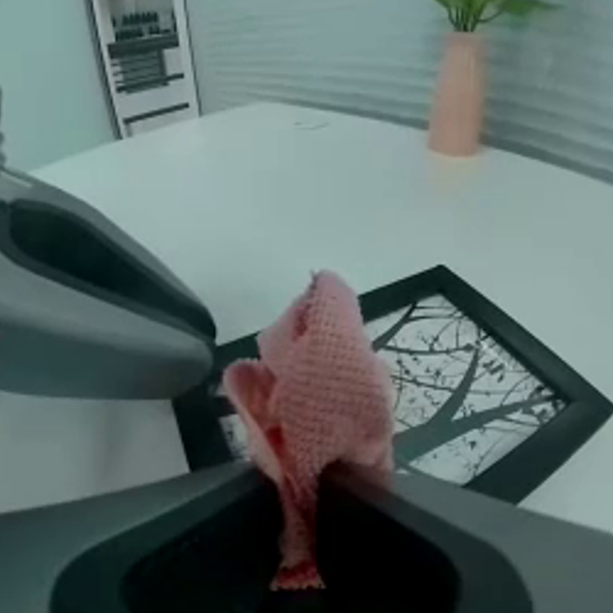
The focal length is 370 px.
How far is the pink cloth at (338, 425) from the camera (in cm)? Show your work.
Actual size ≈ 4.3 cm
Endpoints: (248, 448), (393, 411)
Size in pixels = √((393 − 248)² + (448 − 411)²) = 150 px
Depth = focal length × actual size ÷ size in pixels = 370 × 4.3 ÷ 150 = 10.6 cm
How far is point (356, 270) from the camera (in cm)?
21.8
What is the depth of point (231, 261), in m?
0.234
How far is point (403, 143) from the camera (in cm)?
40.9
